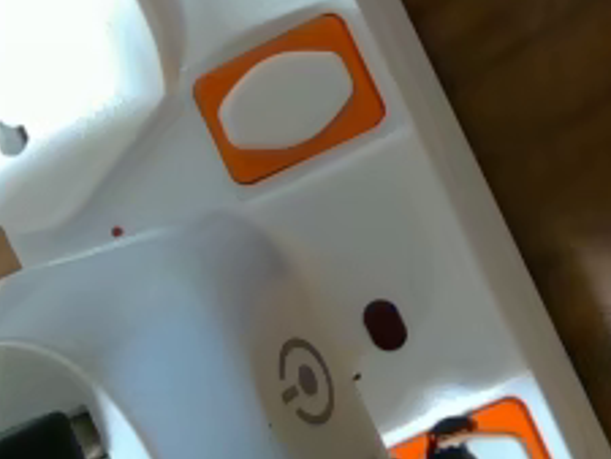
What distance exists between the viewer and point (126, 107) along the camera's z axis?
119 millimetres

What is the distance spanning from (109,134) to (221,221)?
29mm

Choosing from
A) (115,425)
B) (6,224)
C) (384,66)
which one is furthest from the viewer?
(6,224)

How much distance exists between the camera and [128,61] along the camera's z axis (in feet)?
0.382

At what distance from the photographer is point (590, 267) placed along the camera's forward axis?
0.406ft

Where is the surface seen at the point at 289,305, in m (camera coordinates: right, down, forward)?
(-0.001, 0.008, 0.098)

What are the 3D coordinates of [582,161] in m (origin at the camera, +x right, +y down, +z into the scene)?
(0.039, -0.010, 0.121)

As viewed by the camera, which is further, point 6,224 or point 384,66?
point 6,224

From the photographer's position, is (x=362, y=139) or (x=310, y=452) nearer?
(x=310, y=452)

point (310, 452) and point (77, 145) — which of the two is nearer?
point (310, 452)

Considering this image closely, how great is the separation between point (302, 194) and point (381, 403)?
29 mm

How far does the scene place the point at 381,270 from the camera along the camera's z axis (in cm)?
11.4

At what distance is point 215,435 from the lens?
8.8 cm

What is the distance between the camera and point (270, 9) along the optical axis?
113 millimetres

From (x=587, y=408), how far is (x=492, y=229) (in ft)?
0.099

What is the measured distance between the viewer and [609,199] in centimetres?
12.0

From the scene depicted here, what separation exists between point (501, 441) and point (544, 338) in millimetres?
16

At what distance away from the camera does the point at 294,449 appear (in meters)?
0.090

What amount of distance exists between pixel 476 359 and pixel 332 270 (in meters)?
0.022

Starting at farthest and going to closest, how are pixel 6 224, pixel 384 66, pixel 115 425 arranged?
pixel 6 224 > pixel 384 66 > pixel 115 425

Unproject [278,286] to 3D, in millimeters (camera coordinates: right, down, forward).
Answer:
(-3, 6, 97)

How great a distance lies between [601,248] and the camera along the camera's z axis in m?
0.122
